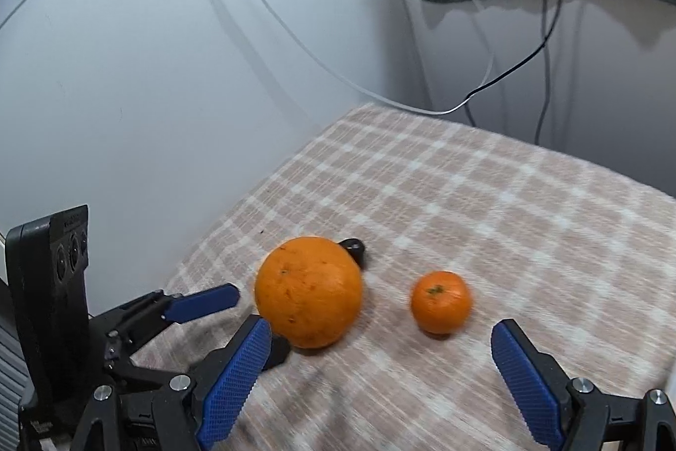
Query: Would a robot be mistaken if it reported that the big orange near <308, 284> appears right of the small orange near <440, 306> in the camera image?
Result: yes
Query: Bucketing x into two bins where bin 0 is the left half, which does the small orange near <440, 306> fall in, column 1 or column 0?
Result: column 1
